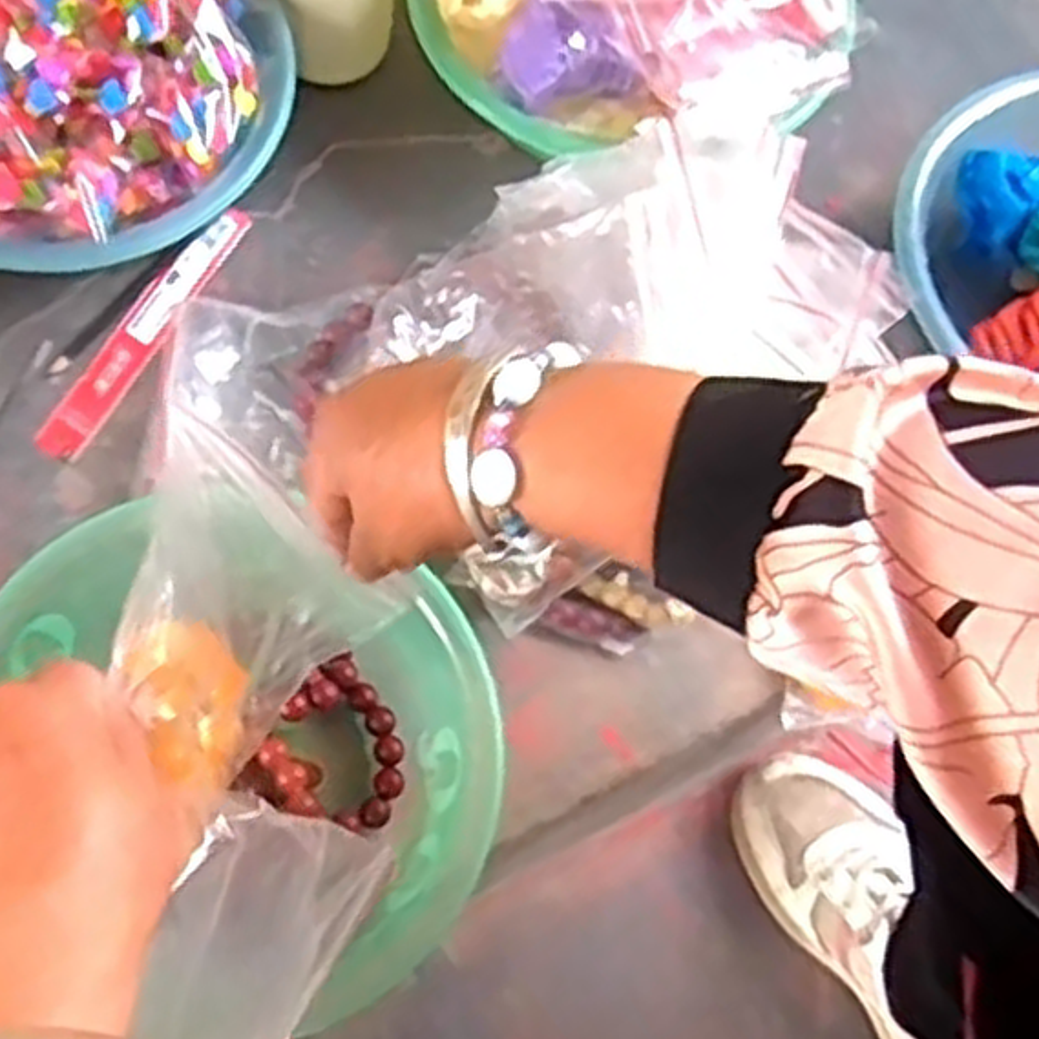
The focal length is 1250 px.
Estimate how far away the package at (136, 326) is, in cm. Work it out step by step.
Edges: (235, 209), (49, 458)
Physical size ≈ 16.7 cm
Apparent size = √((235 - 49)² + (458 - 209)²) = 311 px
Distance = focal length × physical size / apparent size = 1250 × 16.7 / 311 = 67.1 cm
